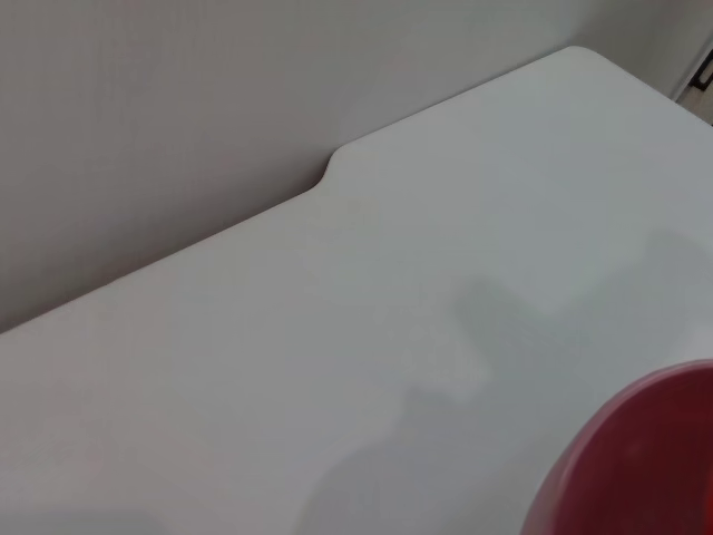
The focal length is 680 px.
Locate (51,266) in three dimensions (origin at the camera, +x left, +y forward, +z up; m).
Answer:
(0.162, 0.374, 0.002)

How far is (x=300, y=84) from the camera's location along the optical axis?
0.425 m

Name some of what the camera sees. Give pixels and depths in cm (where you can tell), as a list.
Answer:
- pink bowl [641, 463]
- bare white table [334, 334]: 38.7 cm

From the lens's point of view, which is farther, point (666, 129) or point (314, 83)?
point (666, 129)

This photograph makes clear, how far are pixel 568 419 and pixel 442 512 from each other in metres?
0.101

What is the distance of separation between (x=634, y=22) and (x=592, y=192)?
1.265ft

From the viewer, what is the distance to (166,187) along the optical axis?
1.306 ft

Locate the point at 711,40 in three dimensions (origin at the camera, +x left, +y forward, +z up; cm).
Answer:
(-63.9, 120.7, 40.6)

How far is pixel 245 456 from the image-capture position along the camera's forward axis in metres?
0.326

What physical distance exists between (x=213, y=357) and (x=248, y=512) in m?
0.086

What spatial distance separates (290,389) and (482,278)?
0.159 m

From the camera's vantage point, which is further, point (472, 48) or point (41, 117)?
point (472, 48)

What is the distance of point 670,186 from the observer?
57.3cm

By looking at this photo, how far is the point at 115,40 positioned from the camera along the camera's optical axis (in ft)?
1.007

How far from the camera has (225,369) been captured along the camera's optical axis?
35.6 cm

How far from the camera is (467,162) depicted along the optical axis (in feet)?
1.743

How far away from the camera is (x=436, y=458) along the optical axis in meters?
0.348

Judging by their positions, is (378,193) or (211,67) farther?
(378,193)
